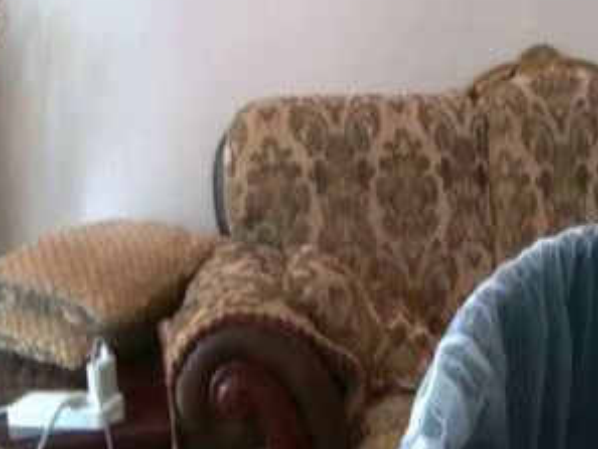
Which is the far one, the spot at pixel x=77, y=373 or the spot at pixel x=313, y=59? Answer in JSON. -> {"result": "spot at pixel x=313, y=59"}
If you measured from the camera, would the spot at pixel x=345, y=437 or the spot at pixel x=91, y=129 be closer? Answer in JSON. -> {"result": "spot at pixel x=345, y=437"}
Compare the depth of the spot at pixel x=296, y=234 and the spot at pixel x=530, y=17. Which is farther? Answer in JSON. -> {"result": "spot at pixel x=530, y=17"}
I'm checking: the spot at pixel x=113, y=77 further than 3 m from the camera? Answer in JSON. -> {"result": false}
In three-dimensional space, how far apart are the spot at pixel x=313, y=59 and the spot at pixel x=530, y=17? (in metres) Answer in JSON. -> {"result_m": 0.73}
